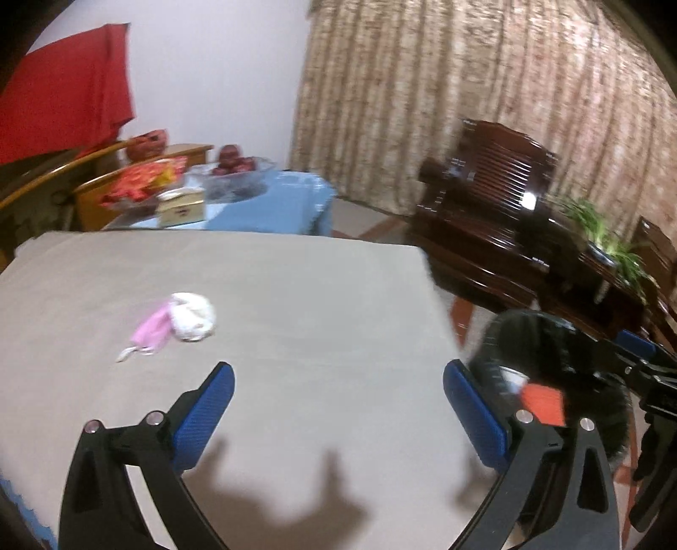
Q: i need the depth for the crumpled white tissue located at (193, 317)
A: 27.1 centimetres
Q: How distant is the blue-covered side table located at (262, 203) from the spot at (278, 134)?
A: 189.2 centimetres
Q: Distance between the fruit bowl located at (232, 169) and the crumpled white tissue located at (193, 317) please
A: 54.9 centimetres
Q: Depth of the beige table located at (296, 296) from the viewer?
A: 37.7 centimetres
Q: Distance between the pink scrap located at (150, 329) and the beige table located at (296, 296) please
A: 21.3 centimetres
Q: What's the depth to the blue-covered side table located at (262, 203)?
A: 66.9 centimetres
